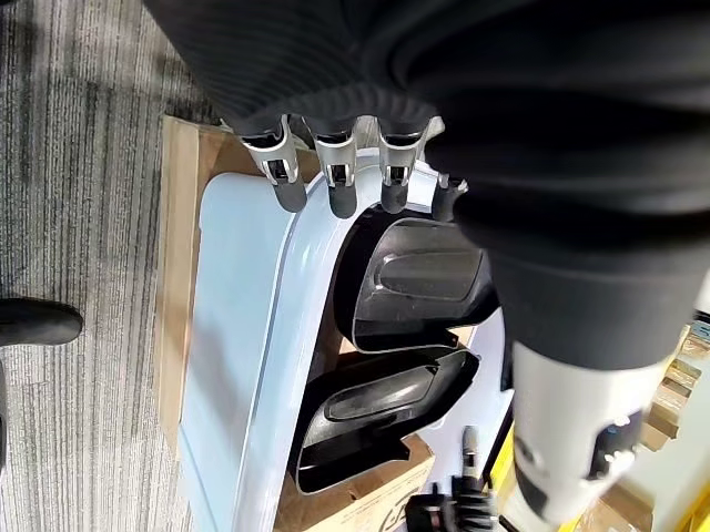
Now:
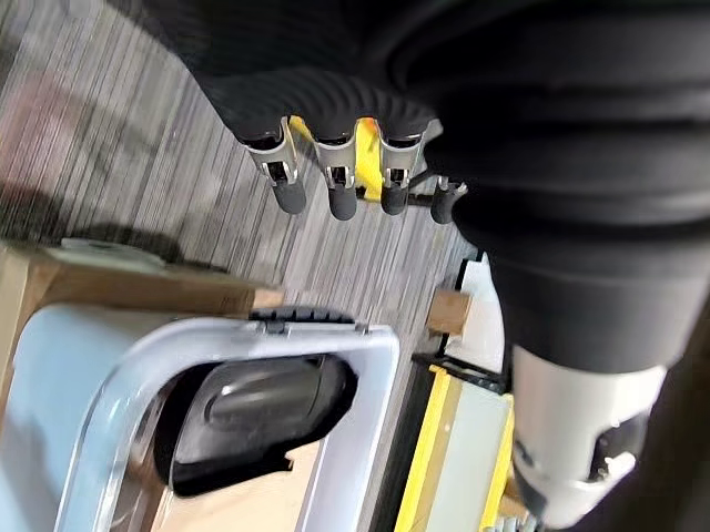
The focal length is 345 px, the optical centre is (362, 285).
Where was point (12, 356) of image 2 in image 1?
[197, 221]
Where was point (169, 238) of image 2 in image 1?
hidden
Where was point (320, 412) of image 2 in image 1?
[474, 300]
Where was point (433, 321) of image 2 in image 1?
hidden
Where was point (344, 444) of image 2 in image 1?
[493, 337]
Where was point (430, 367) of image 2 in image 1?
hidden
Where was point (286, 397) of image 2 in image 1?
[444, 278]
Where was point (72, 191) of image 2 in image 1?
hidden
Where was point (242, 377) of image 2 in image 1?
[403, 249]
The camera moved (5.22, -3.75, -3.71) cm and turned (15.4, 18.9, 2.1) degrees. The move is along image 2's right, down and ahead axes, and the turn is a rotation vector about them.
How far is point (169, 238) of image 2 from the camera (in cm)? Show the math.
In image 1: hidden, so can't triangulate
Estimated depth ≈ 60.8 cm
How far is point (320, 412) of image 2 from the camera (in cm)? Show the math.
In image 1: (474, 300)
Lens distortion: small
Corrected for the turn = (474, 300) rotated by (-15.4, -18.9, -2.1) degrees = (360, 392)
Parallax in x = 360 - 320 = 40 px
Pixels from centre = 360 - 362 = -2 px
Depth = (focal length × move right - pixels from centre × move ahead) / parallax = (345 × 5.22 - (-2) × (-3.71)) / 40 = (1800.9 - 7.42) / 40 = 1793.48 / 40 = 44.8 cm
